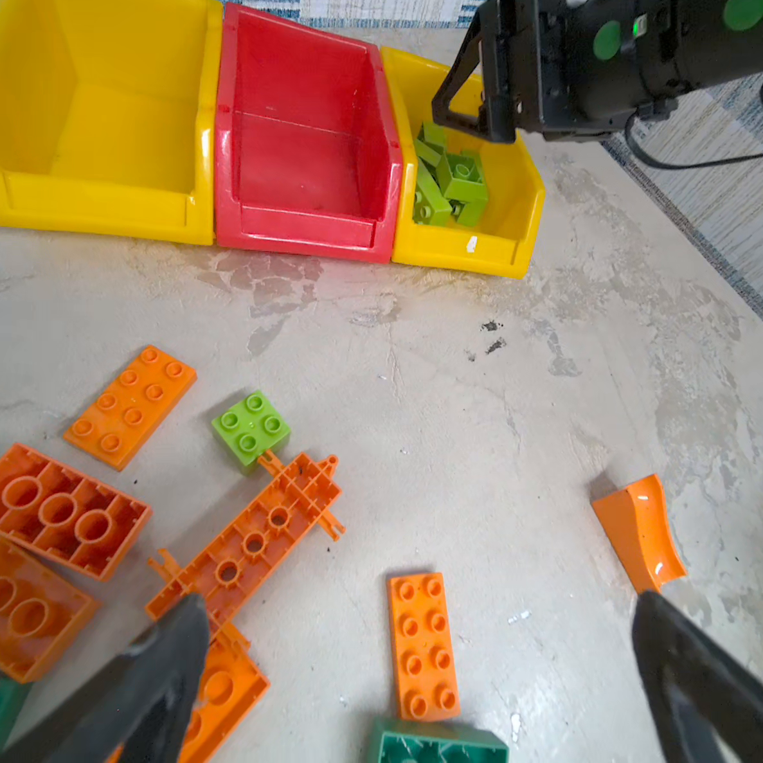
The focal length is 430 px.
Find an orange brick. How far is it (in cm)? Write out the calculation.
Location: (124, 416)
Edges: (109, 387), (157, 427)
Size in pixels = √((157 − 109)² + (427 − 387)²) = 62 px
Real size ≈ 3.4 cm
Depth = focal length × real size / size in pixels = 430 × 3.4 / 62 = 23.6 cm
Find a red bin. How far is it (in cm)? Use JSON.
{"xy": [308, 148], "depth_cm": 39.3}
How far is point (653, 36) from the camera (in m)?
0.200
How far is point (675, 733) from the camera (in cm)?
8.1
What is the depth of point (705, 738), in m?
0.078
